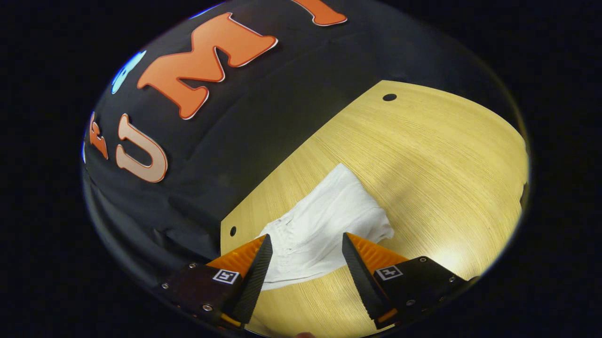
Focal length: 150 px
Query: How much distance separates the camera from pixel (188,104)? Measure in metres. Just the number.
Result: 0.283
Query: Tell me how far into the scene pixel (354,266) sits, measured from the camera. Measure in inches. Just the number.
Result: 3.4
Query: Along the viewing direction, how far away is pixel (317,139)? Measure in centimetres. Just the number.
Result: 50.5
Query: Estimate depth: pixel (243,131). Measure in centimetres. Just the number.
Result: 42.6
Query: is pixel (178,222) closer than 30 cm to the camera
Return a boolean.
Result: false
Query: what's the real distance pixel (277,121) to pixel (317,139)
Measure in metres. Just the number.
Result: 0.152
